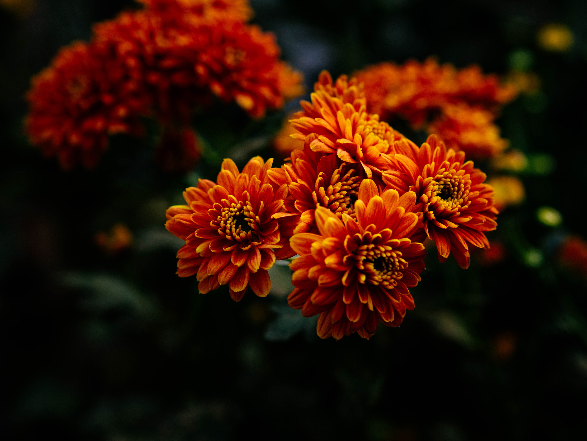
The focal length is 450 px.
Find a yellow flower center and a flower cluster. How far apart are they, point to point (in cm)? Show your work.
Yellow flower center: at (379, 265), depth ≈ 14.2 cm
Flower cluster: at (335, 214), depth ≈ 14.1 cm
Difference across the image ≈ 2.1 cm
Depth difference = 14.2 − 14.1 = 0.1 cm
Distance = √(difference across the image² + depth difference²) = √(2.1² + 0.1²) = 2.1 cm
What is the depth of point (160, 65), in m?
0.20
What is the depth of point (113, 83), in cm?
20.8
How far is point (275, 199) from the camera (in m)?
0.15
